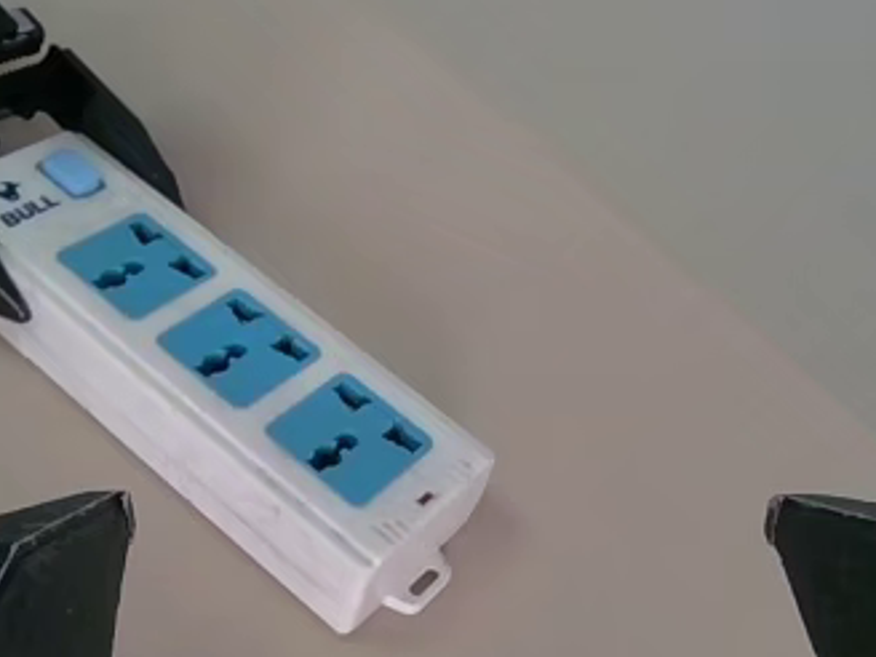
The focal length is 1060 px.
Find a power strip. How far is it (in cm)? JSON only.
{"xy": [271, 423], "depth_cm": 27.5}
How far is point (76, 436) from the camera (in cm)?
30.2
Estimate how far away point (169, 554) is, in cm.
28.5
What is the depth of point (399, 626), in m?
0.29
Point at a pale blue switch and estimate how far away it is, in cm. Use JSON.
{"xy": [70, 169], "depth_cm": 31.7}
